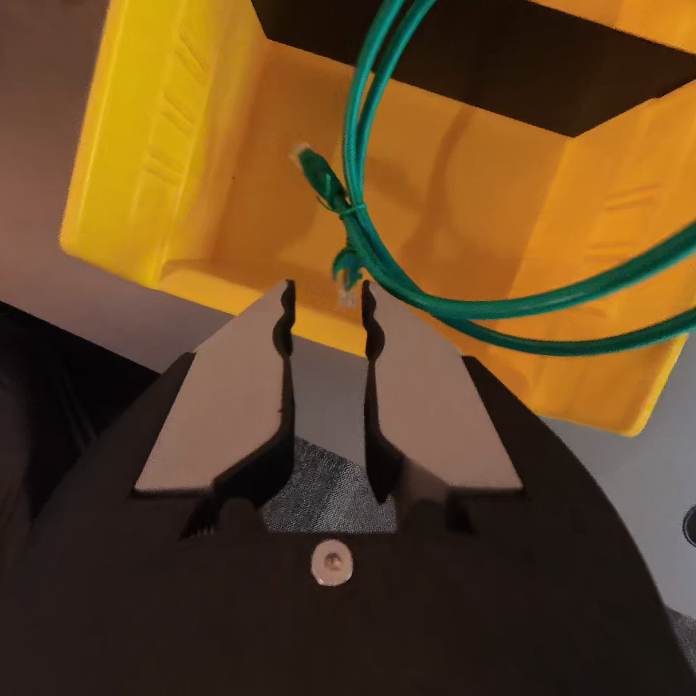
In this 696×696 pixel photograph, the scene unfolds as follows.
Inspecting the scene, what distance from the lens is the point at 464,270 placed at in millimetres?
218

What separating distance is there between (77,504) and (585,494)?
0.087 m

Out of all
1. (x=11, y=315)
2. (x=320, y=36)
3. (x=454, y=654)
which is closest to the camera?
(x=454, y=654)

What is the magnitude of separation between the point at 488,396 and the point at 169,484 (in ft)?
0.225

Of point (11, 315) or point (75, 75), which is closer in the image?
point (75, 75)

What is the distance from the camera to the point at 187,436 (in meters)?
0.072

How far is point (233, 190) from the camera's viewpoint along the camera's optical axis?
20.8cm

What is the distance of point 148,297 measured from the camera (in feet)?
0.734

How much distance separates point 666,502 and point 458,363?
0.839 feet

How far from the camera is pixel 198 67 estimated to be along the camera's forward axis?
142 millimetres

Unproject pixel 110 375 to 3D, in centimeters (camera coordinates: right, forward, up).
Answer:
(-26.8, 39.0, -2.9)

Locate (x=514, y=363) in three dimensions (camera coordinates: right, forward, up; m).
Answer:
(0.088, 0.197, -0.007)

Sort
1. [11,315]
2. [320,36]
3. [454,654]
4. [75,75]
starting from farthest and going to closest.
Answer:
[11,315] → [75,75] → [320,36] → [454,654]

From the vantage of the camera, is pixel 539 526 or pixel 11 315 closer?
pixel 539 526

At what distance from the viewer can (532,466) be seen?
0.234 feet

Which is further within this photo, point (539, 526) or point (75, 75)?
point (75, 75)

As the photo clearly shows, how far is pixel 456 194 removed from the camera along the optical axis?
20.8 cm

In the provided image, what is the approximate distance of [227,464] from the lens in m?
0.068

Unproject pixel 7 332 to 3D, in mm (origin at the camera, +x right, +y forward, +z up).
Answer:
(-386, 383, 19)

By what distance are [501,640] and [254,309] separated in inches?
3.65

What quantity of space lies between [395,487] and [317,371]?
0.162 meters

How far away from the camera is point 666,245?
0.297ft

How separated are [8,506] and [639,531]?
1.694 ft
